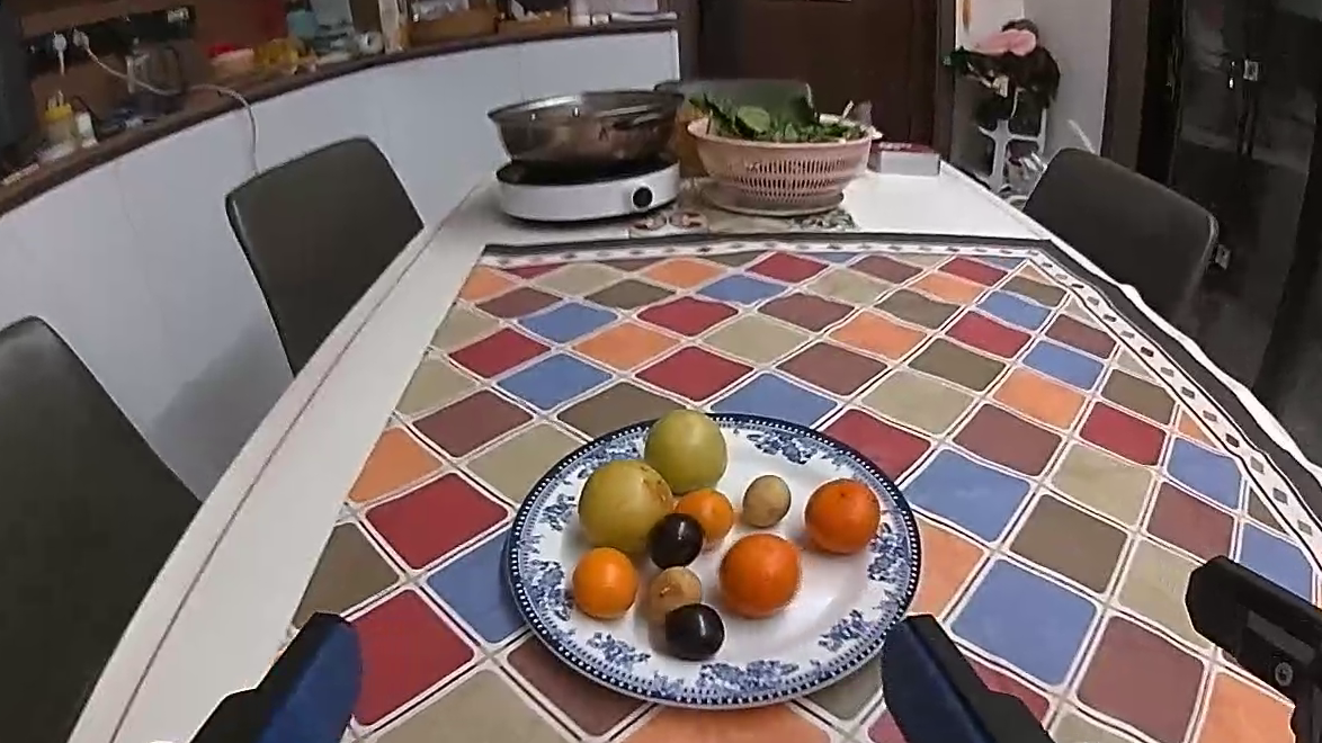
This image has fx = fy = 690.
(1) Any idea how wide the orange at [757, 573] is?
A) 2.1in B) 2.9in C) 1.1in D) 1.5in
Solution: D)
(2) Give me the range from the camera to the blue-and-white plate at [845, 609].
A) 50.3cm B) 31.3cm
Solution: B)
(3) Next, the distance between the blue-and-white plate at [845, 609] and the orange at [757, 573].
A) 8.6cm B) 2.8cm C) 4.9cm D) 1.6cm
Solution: C)
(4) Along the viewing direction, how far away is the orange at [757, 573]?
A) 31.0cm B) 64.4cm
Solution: A)
